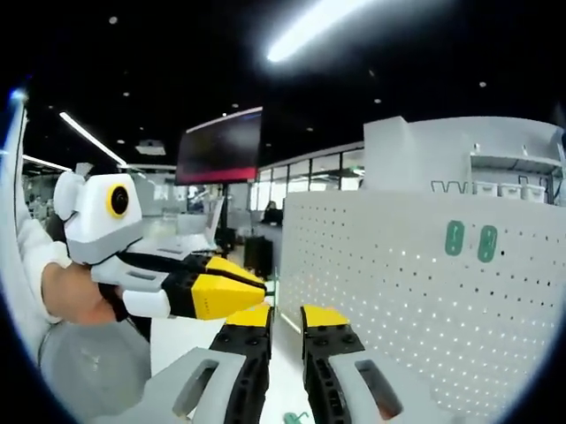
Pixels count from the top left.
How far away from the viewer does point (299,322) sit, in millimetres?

449 mm.

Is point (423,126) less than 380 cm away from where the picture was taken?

yes

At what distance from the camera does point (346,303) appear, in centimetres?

I'd say 32.4 cm.

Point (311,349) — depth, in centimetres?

6.2 cm from the camera.

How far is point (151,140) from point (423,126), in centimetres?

Just about 577.5 cm.

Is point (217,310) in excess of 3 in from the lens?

yes

